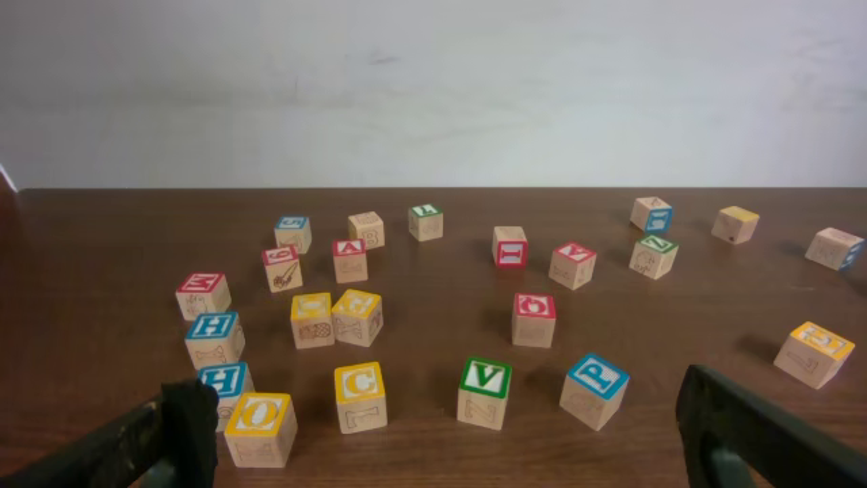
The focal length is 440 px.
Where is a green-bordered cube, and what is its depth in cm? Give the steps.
Position in the image: (482, 392)
Edge pixels: (477, 424), (490, 360)
Apparent size = √((490 - 477)² + (424 - 360)²) = 65 px
True size ≈ 4.2 cm
Depth = focal length · true size / apparent size = 440 · 4.2 / 65 = 28.4 cm
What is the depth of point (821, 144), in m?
0.612
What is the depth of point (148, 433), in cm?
7.8
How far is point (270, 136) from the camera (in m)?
0.586
